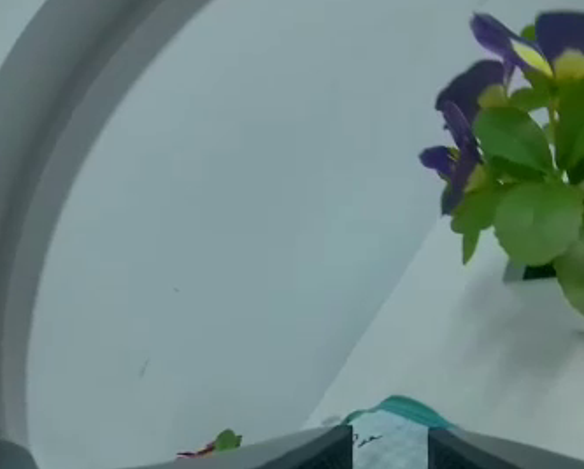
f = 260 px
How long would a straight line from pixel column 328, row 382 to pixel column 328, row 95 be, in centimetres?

Pixel column 328, row 95 lies at a distance from pixel column 328, row 382 of about 50.6 cm.

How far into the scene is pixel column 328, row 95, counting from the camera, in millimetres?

Pixel column 328, row 95 is at a depth of 446 mm.

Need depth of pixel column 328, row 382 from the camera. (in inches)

Measured from the camera, pixel column 328, row 382 is 17.5 in away.

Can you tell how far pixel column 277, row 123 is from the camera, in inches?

The z-distance from the camera to pixel column 277, row 123 is 17.8 in.

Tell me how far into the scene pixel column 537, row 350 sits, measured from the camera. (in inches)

Looking through the camera, pixel column 537, row 350 is about 4.4 in away.

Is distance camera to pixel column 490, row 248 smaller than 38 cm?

yep

